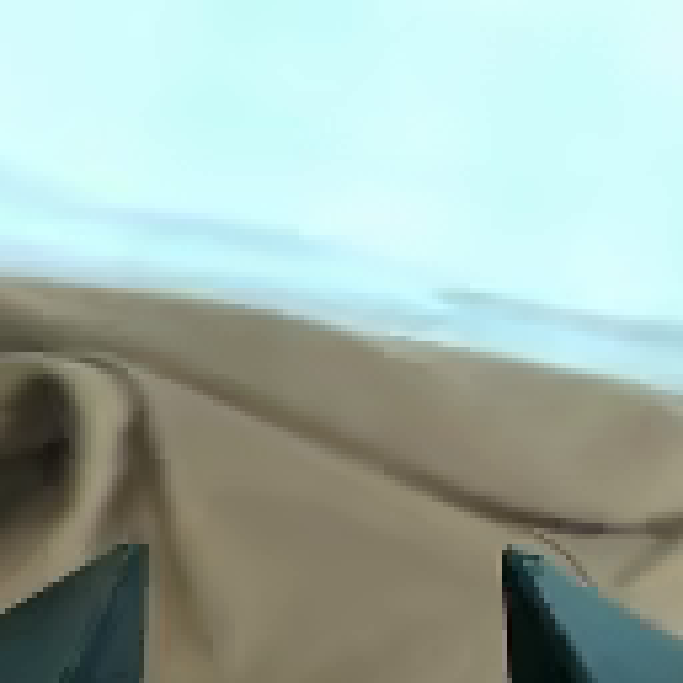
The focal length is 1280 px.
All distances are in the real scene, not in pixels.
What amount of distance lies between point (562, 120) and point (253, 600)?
129 mm

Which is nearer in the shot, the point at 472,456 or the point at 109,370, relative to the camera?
the point at 109,370

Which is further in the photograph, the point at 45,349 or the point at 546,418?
the point at 546,418

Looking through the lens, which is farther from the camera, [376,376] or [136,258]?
[376,376]

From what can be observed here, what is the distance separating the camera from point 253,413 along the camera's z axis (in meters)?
0.269

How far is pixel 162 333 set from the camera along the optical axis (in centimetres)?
24.5

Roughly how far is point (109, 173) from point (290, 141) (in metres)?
0.039

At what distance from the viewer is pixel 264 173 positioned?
24.6cm

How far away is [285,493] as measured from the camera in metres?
0.280

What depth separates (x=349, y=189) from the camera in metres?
0.261

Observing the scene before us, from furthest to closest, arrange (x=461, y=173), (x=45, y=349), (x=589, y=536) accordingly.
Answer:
(x=589, y=536), (x=461, y=173), (x=45, y=349)

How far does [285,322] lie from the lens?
26.2 cm

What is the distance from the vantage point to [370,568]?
0.303 metres

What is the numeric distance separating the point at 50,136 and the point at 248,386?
0.071m

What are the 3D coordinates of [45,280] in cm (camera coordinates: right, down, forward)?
(-5.2, -1.1, 22.4)

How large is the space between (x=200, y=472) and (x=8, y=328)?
57mm

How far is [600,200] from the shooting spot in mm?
312

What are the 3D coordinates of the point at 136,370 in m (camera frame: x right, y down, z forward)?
(-0.039, 0.006, 0.243)

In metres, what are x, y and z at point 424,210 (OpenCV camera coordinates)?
(0.018, -0.028, 0.276)

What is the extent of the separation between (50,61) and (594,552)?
0.714 ft

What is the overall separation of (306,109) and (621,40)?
90mm

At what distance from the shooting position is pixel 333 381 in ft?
0.904

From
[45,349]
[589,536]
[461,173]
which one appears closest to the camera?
[45,349]
